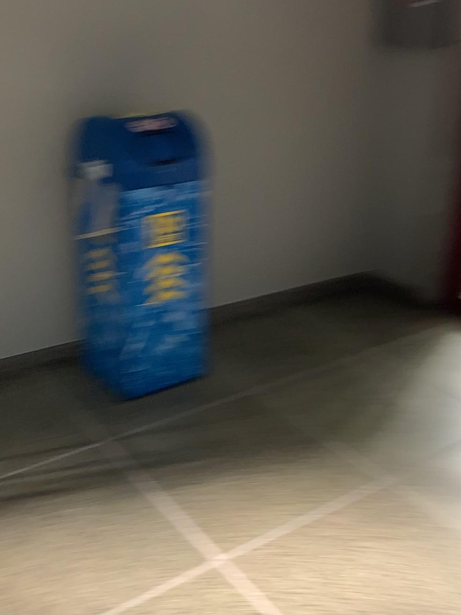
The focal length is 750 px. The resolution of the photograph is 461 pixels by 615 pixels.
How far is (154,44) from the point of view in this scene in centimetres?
305

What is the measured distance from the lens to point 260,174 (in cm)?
359

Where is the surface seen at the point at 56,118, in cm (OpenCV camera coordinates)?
(-69, -75, 292)

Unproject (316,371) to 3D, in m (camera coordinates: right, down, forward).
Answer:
(0.36, 0.27, 3.20)

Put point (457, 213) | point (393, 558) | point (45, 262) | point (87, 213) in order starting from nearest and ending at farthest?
point (393, 558) → point (87, 213) → point (45, 262) → point (457, 213)

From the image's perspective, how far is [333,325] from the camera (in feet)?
12.0

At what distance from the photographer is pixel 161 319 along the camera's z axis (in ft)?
9.51

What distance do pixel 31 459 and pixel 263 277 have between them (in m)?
1.65

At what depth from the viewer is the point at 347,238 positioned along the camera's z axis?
406 centimetres

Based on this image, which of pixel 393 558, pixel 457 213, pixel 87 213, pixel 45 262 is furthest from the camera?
pixel 457 213

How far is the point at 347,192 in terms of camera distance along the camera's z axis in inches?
156

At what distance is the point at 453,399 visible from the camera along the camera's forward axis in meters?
3.00

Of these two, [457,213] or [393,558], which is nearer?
[393,558]

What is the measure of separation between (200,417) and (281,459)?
39 centimetres

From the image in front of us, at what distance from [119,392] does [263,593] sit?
116cm

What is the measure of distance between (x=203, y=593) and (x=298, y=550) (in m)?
0.31

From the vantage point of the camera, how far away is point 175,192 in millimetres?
2739

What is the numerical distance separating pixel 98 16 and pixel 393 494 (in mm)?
2071

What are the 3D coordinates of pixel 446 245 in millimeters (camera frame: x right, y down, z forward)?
(1093, -316, 3790)

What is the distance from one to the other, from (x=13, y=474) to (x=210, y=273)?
1480mm

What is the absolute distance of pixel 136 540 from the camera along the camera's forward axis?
7.23ft

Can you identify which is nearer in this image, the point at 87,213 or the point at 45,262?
the point at 87,213
